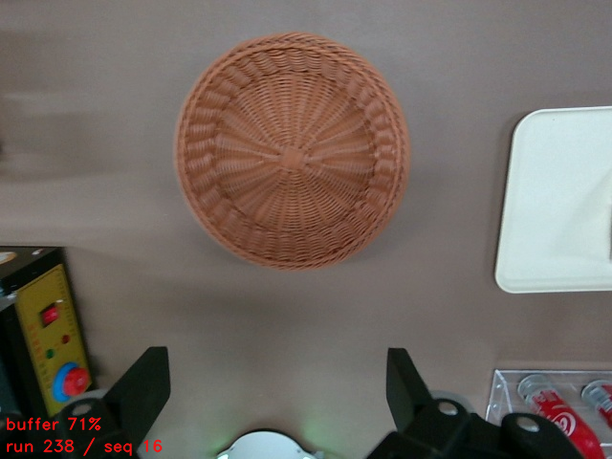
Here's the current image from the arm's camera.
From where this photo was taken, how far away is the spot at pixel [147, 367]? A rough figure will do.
The spot at pixel [147, 367] sits about 13 cm away.

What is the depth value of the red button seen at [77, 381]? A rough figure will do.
I'd say 59 cm.

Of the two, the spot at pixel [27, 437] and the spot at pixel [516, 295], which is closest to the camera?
The spot at pixel [27, 437] is the nearer one.

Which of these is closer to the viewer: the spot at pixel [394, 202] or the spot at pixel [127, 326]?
The spot at pixel [394, 202], I think.

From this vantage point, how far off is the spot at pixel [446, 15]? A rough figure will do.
Roughly 45 cm.

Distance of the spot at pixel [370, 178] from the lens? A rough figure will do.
Looks like 50 cm.

